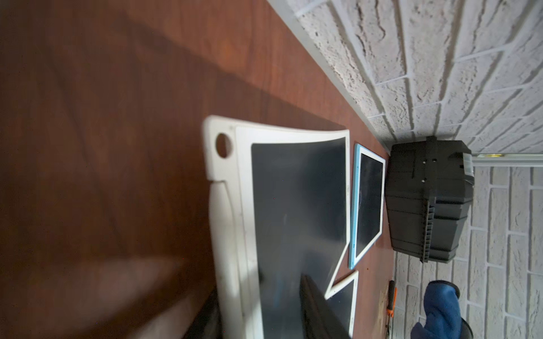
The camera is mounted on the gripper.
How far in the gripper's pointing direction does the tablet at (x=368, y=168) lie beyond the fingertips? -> 10.2 in forward.
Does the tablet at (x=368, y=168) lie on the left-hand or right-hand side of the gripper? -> That's right.
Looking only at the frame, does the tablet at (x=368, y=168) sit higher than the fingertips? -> Yes.
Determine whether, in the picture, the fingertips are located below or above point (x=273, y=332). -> In the picture, the fingertips are above point (x=273, y=332).
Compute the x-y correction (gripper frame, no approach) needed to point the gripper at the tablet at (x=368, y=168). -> The gripper should go 7.5 in right and 2.5 in down.
